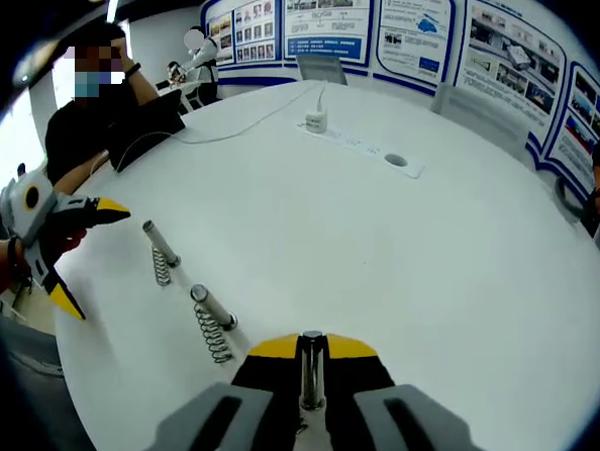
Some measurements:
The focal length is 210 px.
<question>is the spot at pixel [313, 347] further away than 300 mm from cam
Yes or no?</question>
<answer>No.</answer>
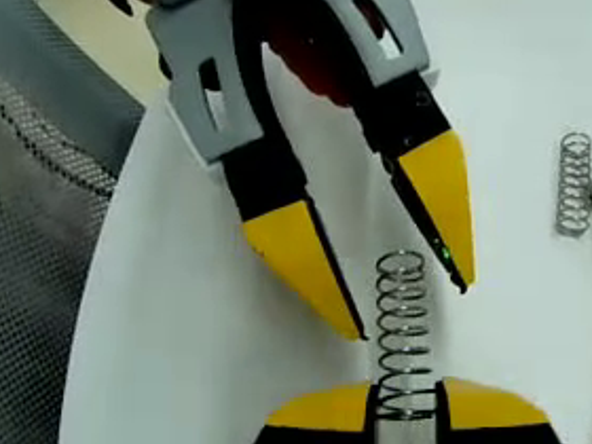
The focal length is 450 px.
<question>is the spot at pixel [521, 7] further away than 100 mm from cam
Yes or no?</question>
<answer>Yes.</answer>
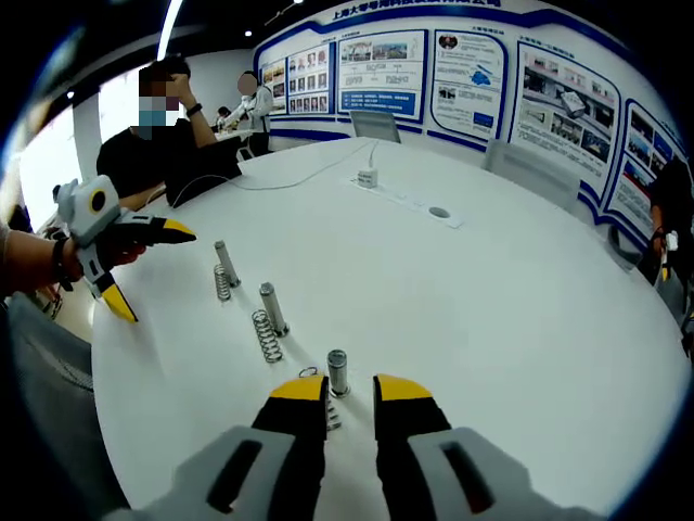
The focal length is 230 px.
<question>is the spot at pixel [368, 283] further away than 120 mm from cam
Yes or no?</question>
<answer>Yes.</answer>
